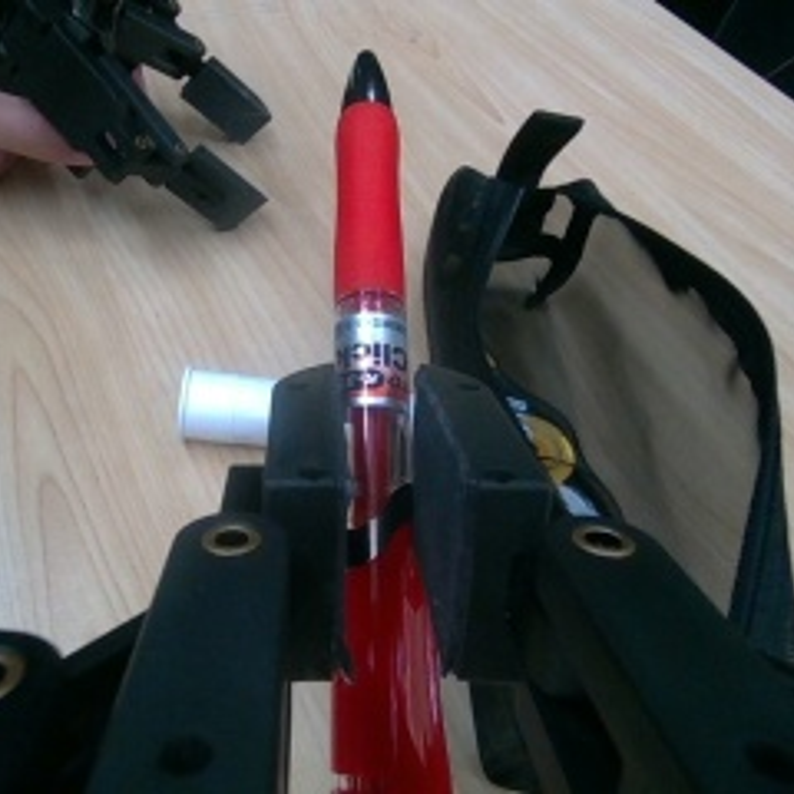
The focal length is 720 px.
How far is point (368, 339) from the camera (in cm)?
13.0
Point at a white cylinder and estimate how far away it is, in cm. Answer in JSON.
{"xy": [226, 405], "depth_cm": 24.4}
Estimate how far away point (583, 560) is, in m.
0.069
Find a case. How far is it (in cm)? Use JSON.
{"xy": [660, 382], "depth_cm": 29.4}
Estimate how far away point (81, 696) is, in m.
0.064
